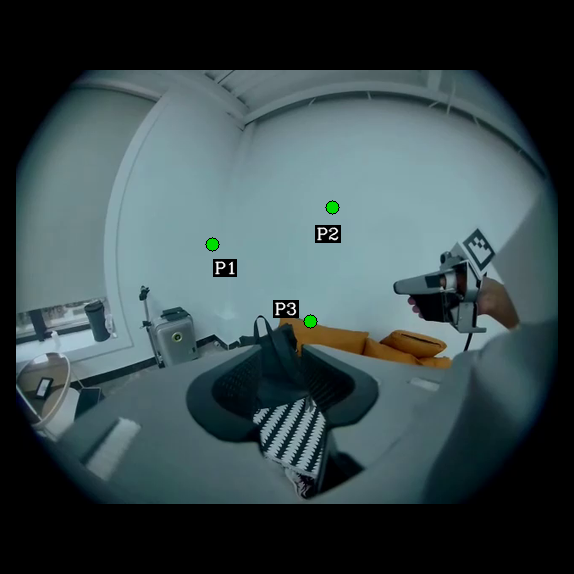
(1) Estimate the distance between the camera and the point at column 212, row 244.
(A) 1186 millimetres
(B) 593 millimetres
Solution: (A)
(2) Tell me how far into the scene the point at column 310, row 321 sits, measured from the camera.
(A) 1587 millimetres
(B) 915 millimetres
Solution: (B)
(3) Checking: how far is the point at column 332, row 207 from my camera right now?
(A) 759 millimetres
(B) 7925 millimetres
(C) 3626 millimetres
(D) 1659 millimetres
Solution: (A)
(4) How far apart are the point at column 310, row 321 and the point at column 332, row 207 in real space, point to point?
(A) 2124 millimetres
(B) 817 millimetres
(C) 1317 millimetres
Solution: (B)
